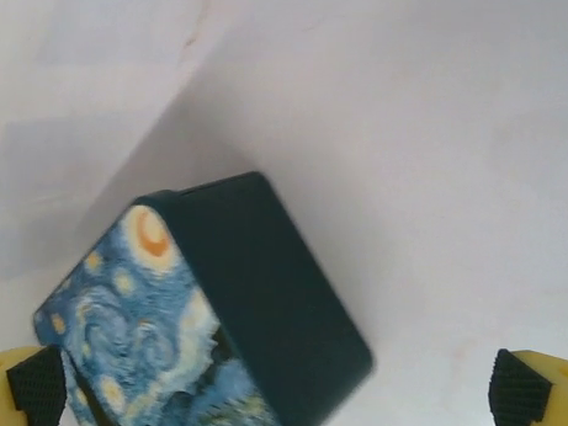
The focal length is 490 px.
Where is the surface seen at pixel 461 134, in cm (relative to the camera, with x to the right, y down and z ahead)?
(7.1, -3.1, 19.4)

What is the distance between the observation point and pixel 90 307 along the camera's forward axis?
0.252 meters

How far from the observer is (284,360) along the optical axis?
0.204 meters

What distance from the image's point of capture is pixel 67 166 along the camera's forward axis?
376 mm

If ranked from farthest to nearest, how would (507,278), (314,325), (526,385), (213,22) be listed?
1. (213,22)
2. (314,325)
3. (507,278)
4. (526,385)

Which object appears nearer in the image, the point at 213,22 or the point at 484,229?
the point at 484,229

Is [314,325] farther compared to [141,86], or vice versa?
[141,86]

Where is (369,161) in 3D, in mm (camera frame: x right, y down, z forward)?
(39, -23, 221)

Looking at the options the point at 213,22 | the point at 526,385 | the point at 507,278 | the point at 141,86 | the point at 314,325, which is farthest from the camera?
the point at 141,86

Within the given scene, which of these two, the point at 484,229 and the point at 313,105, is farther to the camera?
the point at 313,105

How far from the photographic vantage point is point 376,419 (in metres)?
0.254

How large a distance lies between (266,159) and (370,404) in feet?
0.455

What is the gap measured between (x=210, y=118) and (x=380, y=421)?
7.34 inches

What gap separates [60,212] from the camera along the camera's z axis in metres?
0.398

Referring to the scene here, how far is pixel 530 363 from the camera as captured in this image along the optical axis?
8.4 centimetres

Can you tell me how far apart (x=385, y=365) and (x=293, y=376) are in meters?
0.062

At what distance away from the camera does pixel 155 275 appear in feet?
0.688

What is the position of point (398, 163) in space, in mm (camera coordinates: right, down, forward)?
(50, -22, 213)

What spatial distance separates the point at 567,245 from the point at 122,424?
0.234 m

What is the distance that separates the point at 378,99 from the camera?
0.691ft

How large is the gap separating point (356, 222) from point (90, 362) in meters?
0.167

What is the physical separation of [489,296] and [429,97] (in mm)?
86

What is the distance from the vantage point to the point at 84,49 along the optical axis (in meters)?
0.327
